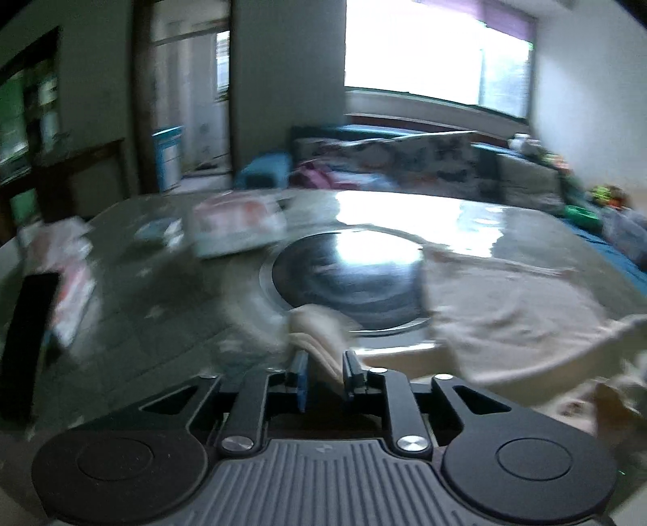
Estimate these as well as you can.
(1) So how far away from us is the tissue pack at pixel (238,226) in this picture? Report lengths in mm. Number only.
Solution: 376
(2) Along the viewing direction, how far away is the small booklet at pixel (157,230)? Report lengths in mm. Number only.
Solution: 428
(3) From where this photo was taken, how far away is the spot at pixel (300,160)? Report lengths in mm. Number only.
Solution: 1744
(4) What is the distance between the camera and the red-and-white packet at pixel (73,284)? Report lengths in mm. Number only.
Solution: 259
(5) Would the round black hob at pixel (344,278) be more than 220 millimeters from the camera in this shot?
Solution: Yes.
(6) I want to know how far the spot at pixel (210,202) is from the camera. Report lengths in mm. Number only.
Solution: 381
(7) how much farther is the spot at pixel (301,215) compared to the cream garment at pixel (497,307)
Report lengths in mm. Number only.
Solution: 219
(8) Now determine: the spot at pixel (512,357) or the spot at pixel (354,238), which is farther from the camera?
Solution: spot at pixel (354,238)
